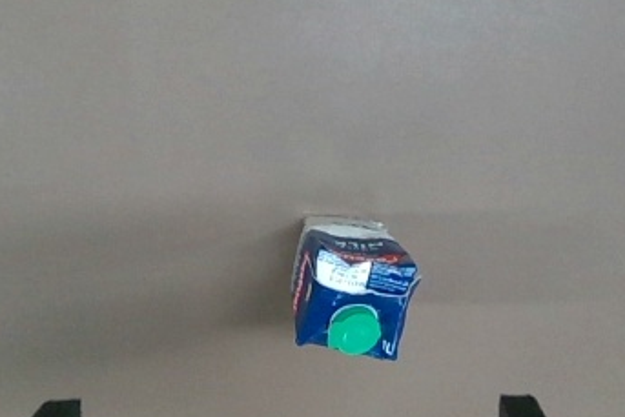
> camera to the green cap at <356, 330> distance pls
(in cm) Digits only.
44.6
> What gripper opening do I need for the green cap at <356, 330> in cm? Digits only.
3.2
